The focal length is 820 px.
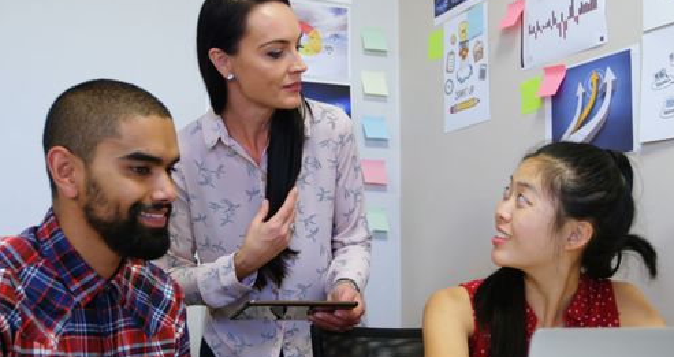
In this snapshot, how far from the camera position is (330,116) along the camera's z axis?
1730 millimetres

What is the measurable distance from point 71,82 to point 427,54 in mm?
974

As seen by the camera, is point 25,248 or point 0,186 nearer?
point 25,248

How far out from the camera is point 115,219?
115 cm

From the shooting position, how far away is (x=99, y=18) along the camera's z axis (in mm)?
2158

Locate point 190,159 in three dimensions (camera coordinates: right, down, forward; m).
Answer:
(-0.29, -0.04, 1.65)

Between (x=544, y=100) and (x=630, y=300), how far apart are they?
0.57 metres

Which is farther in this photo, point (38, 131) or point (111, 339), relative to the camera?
point (38, 131)

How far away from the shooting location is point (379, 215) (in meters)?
2.42

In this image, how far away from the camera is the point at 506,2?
78.4 inches

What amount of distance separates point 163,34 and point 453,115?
2.67ft

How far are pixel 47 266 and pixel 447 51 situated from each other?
1.42 m

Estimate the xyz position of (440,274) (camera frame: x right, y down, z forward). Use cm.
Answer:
(28, 26, 223)

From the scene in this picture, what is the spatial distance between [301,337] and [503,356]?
0.45m

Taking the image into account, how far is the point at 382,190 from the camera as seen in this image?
2447 millimetres

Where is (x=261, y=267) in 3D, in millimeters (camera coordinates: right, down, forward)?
(-146, 173, 1590)

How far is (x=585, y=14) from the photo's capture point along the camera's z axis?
1716 mm

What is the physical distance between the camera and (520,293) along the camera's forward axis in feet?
4.60

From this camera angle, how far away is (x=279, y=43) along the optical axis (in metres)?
1.61

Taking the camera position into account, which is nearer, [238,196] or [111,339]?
[111,339]

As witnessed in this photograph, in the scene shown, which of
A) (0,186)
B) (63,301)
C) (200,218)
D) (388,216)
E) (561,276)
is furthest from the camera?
(388,216)

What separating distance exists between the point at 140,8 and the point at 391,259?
101cm

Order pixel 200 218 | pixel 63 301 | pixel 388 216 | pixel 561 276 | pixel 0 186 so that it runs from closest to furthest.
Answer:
pixel 63 301 → pixel 561 276 → pixel 200 218 → pixel 0 186 → pixel 388 216
